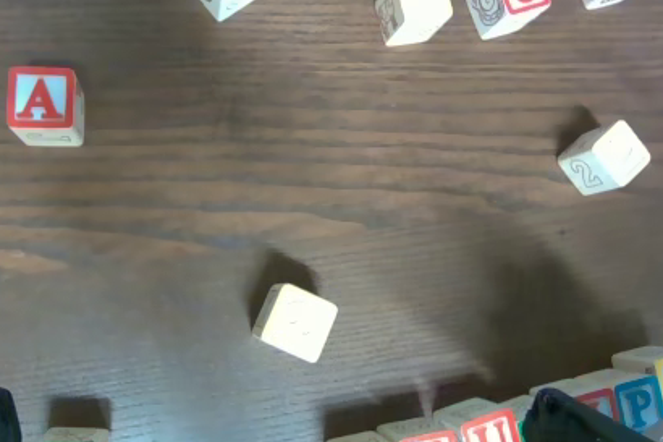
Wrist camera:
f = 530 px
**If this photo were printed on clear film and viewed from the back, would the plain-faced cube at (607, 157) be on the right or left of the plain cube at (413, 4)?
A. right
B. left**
B.

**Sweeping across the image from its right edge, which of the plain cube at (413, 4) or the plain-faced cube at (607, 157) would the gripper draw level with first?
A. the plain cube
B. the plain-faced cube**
B.

